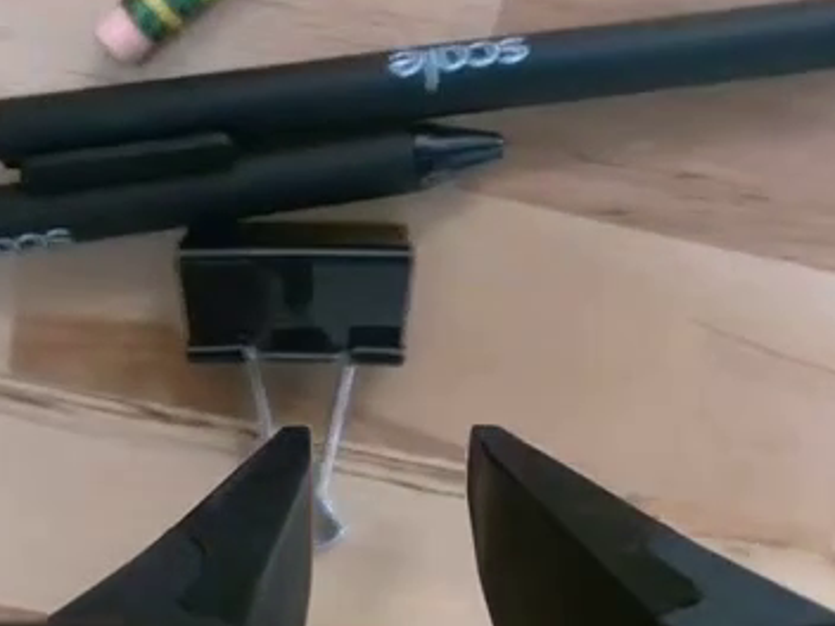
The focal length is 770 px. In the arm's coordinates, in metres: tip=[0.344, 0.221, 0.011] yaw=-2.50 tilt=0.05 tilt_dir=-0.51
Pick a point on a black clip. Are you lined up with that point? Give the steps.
Black clip: pixel (292, 290)
Going straight down, the gripper lands at: (395, 402)
Gap right in the picture ≈ -0.016 m
Gap up in the picture ≈ 0.022 m
Picture right, in the arm's axes = (cos(yaw), sin(yaw)) = (cos(-2.50), sin(-2.50)) = (-0.801, -0.598)
Picture up, in the arm's axes = (-sin(yaw), cos(yaw)) = (0.598, -0.801)
Move = gap right * picture right + gap up * picture up = -0.016 * (-0.801, -0.598) + 0.022 * (0.598, -0.801) = (0.026, -0.008) m
Target = tip + move = (0.344, 0.221) + (0.026, -0.008) = (0.370, 0.213) m
Distance to move = sqrt(0.026^2 + (-0.008)^2) = 0.027 m
Lined up (within 0.02 m)? 0.027 >= 0.02, so no
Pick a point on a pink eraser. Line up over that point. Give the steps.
Pink eraser: pixel (124, 36)
Going straight down, the gripper lands at: (395, 402)
Gap right in the picture ≈ -0.039 m
Gap up in the picture ≈ 0.057 m
Picture right, in the arm's axes = (cos(yaw), sin(yaw)) = (cos(-2.50), sin(-2.50)) = (-0.801, -0.598)
Picture up, in the arm's axes = (-sin(yaw), cos(yaw)) = (0.598, -0.801)
Move = gap right * picture right + gap up * picture up = -0.039 * (-0.801, -0.598) + 0.057 * (0.598, -0.801) = (0.065, -0.022) m
Target = tip + move = (0.344, 0.221) + (0.065, -0.022) = (0.409, 0.199) m
Distance to move = sqrt(0.065^2 + (-0.022)^2) = 0.069 m
Lined up before the move (within 0.02 m)? 0.069 >= 0.02, so no
